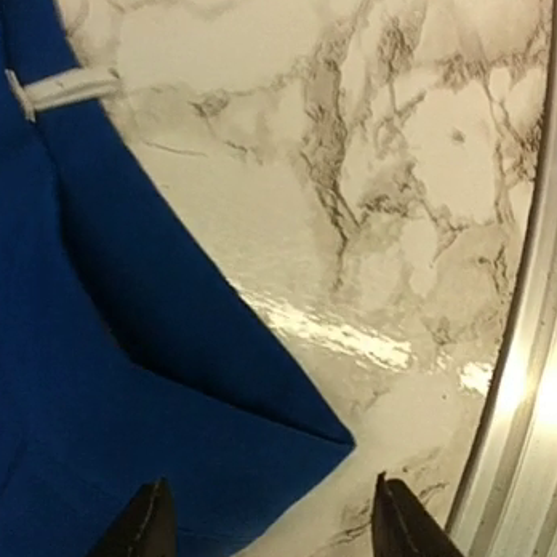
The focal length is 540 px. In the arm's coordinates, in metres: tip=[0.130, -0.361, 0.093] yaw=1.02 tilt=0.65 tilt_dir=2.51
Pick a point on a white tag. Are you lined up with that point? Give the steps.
White tag: at (58, 88)
Where the gripper would land if lowered straight down: (260, 439)
Offset right in the picture ≈ -0.074 m
Offset up in the picture ≈ 0.125 m
Picture right, in the arm's axes = (cos(yaw), sin(yaw)) = (cos(1.02), sin(1.02)) = (0.523, 0.852)
Picture up, in the arm's axes = (-sin(yaw), cos(yaw)) = (-0.852, 0.523)
Move = offset right × picture right + offset up × picture up = -0.074 × (0.523, 0.852) + 0.125 × (-0.852, 0.523) = (-0.145, 0.002) m
Target = tip + move = (0.130, -0.361) + (-0.145, 0.002) = (-0.015, -0.359) m
Length of the move = √((-0.145)² + 0.002²) = 0.145 m
Lined up (within 0.02 m)? 0.145 ≥ 0.02, so no
